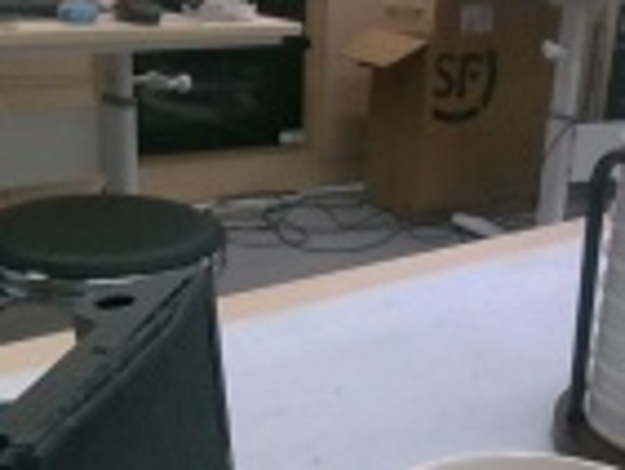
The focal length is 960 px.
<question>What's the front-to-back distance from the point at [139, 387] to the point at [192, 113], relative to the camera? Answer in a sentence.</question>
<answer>From the camera, the point at [192, 113] is more distant than the point at [139, 387] by 2.72 m.</answer>
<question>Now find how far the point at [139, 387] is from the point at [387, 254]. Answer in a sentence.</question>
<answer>Between the point at [387, 254] and the point at [139, 387], the distance is 2.45 m.</answer>
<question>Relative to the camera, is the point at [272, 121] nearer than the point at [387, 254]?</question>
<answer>no</answer>
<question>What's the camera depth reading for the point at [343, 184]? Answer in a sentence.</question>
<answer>The point at [343, 184] has a depth from the camera of 3.12 m.</answer>
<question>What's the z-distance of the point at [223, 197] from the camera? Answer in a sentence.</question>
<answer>Seen from the camera, the point at [223, 197] lies at a depth of 2.92 m.</answer>
